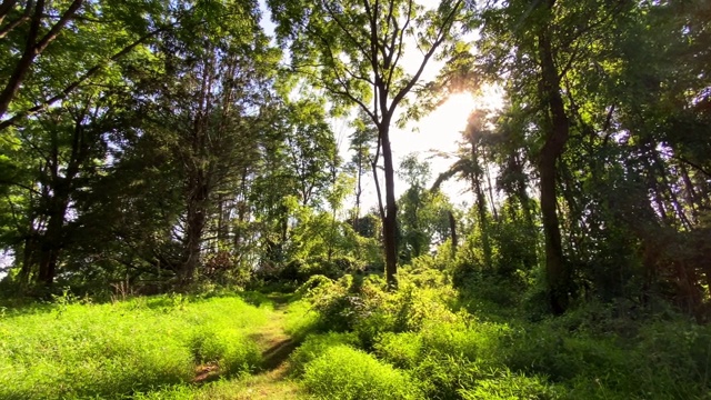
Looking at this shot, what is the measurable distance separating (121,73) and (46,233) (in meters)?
7.62

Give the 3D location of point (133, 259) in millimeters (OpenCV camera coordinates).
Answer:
(-10098, 2708, 17641)

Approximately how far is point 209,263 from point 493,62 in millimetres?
14860

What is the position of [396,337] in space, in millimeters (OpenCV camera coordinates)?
(681, 2305, 6504)

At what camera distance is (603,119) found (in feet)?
44.2

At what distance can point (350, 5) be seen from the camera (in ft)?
40.8

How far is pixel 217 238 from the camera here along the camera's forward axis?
18500 millimetres

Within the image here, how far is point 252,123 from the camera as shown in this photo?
19.7 m

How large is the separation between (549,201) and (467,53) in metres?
5.20

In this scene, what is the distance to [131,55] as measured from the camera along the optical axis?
11.9 meters

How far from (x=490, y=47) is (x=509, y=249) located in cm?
965

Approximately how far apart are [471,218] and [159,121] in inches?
870

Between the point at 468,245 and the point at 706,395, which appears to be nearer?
the point at 706,395

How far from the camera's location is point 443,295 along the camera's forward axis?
1066 centimetres

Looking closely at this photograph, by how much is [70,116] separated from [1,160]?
11.3ft

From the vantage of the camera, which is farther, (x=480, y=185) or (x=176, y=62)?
(x=480, y=185)

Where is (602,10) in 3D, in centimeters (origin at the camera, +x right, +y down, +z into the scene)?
(530, -406, 830)

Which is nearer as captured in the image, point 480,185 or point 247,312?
point 247,312

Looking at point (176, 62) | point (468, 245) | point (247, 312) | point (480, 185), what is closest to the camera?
point (247, 312)

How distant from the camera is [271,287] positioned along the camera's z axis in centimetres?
2153

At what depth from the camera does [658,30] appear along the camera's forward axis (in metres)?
8.41

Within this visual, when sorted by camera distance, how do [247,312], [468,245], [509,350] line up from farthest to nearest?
[468,245] > [247,312] > [509,350]

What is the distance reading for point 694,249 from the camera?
903 cm
